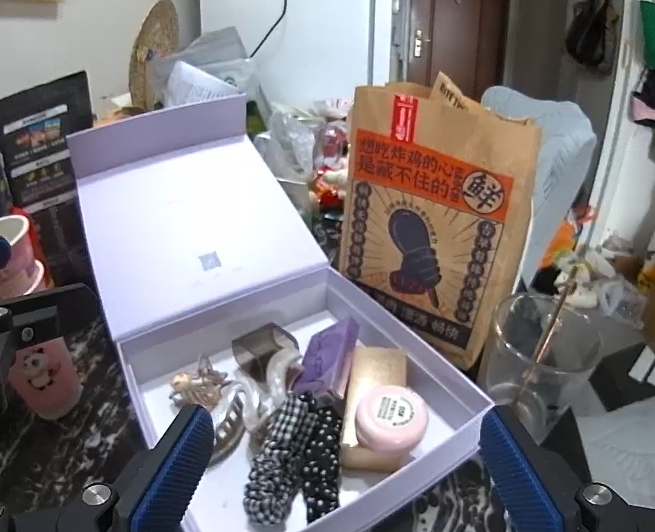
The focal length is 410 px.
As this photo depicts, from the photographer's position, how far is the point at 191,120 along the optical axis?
0.459 metres

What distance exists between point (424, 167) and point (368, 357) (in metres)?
0.160

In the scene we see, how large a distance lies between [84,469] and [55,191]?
0.313 m

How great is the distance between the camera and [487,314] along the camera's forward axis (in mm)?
331

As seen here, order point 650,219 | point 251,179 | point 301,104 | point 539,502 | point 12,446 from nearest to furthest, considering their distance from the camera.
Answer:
point 539,502, point 12,446, point 251,179, point 301,104, point 650,219

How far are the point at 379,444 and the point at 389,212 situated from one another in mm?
197

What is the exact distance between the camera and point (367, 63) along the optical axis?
0.979 m

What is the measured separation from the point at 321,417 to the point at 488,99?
2.653 feet

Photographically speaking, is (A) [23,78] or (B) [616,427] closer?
(A) [23,78]

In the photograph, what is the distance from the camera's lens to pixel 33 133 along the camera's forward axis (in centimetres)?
37.7

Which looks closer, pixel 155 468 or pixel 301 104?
pixel 155 468

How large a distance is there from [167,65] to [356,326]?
1.863 ft

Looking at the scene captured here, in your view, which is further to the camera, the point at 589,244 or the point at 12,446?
the point at 589,244

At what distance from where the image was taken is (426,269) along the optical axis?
35.2 cm

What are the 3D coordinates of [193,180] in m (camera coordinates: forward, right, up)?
(0.445, -0.152, 0.098)

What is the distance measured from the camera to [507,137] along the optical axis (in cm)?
26.0

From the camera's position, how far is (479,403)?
0.278m

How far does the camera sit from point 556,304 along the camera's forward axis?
0.936 ft

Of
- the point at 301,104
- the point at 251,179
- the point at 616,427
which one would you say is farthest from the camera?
the point at 301,104

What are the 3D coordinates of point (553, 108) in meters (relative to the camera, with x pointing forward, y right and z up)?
(0.668, 0.429, 0.313)

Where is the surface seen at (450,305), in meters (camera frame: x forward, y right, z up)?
(0.348, 0.107, -0.034)

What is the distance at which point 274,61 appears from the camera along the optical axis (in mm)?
982

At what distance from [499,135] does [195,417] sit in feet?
0.850
